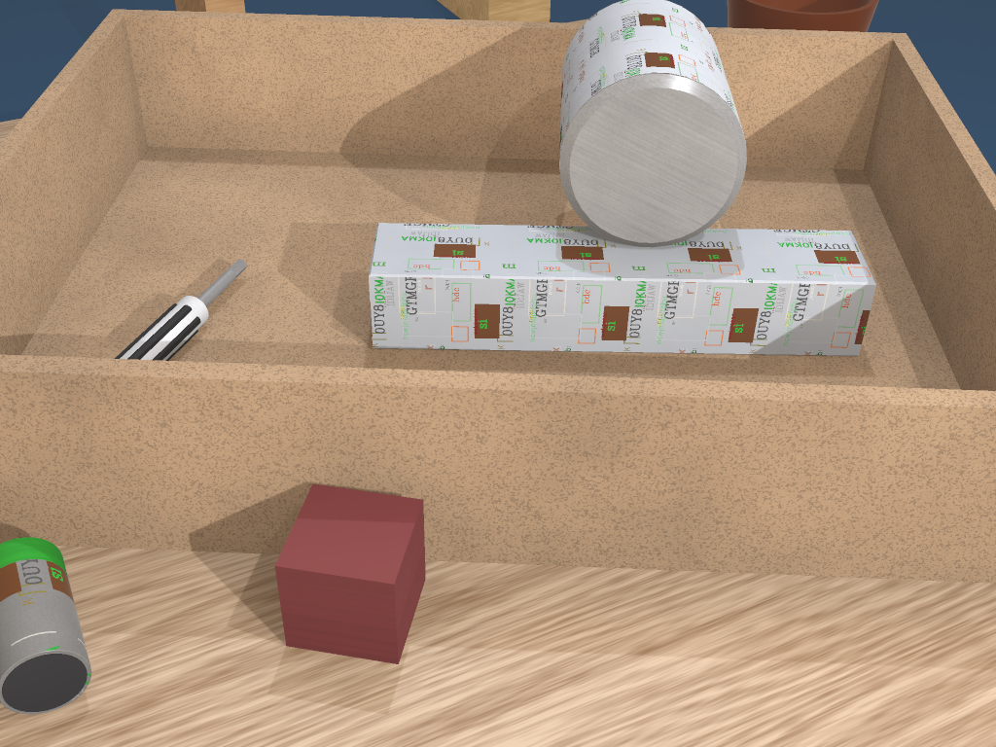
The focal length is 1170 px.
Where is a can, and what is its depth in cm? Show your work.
Pixel: (648, 125)
Endpoints: (560, 123), (739, 123)
Span in the image = 739 - 560 = 179 px
True span ≈ 7.0 cm
Depth = focal length × true span / span in the image = 1170 × 7.0 / 179 = 45.8 cm
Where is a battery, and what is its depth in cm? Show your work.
Pixel: (38, 629)
Endpoints: (45, 540), (45, 712)
Span in the image = 712 - 540 = 172 px
True span ≈ 5.4 cm
Depth = focal length × true span / span in the image = 1170 × 5.4 / 172 = 36.7 cm
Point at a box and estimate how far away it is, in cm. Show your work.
Pixel: (618, 291)
Endpoints: (368, 285), (873, 293)
Span in the image = √((873 - 368)² + (293 - 285)²) = 505 px
True span ≈ 20.3 cm
Depth = focal length × true span / span in the image = 1170 × 20.3 / 505 = 47.0 cm
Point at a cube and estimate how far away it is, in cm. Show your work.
Pixel: (352, 573)
Endpoints: (337, 654), (363, 491)
Span in the image = √((363 - 337)² + (654 - 491)²) = 165 px
True span ≈ 5.1 cm
Depth = focal length × true span / span in the image = 1170 × 5.1 / 165 = 36.2 cm
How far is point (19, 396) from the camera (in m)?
0.361
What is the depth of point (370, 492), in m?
0.372
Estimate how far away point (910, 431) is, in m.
0.356
